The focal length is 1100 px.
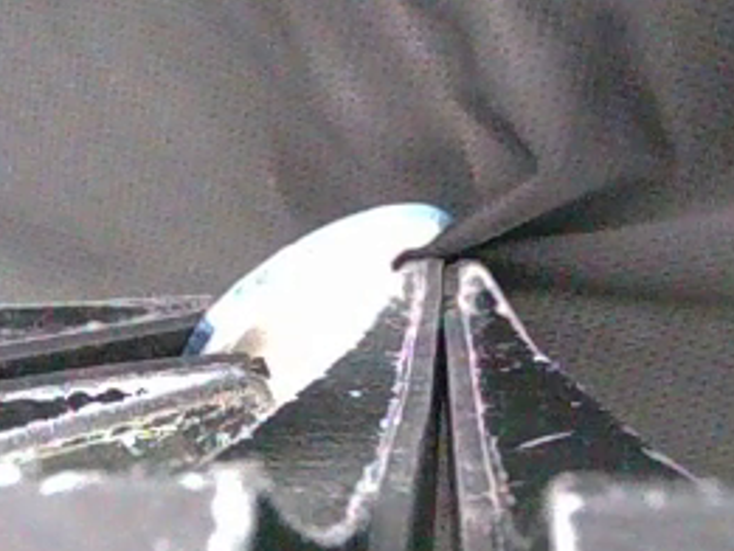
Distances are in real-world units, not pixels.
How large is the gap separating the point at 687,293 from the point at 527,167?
0.026 m

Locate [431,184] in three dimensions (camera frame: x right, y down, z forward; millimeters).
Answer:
(9, -13, 153)

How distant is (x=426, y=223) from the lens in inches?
5.93

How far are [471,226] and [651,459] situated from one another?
68 millimetres

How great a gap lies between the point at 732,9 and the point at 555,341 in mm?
51

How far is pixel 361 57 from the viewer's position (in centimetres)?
15.1

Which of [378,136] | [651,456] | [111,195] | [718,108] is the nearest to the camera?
[651,456]

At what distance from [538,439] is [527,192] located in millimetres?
62

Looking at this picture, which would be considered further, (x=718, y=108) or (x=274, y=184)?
(x=274, y=184)

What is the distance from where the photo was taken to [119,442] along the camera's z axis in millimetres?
128

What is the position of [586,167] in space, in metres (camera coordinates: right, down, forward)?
(0.028, -0.014, 0.139)

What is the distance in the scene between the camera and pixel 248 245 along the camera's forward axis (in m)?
0.172

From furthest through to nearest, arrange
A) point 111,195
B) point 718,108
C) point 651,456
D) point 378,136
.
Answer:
point 111,195 → point 378,136 → point 718,108 → point 651,456

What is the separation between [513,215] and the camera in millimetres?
145

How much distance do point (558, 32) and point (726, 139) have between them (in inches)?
0.98

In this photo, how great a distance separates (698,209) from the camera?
0.443 ft

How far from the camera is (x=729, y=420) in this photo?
0.469 feet

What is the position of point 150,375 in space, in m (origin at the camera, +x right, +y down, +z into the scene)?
(-0.025, 0.011, 0.132)

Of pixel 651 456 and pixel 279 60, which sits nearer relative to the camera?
pixel 651 456

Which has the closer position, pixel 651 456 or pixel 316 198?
pixel 651 456

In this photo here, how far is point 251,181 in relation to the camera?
16.7 centimetres

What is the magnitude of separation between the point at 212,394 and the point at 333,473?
5.6 cm

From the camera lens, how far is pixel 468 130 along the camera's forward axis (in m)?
0.147
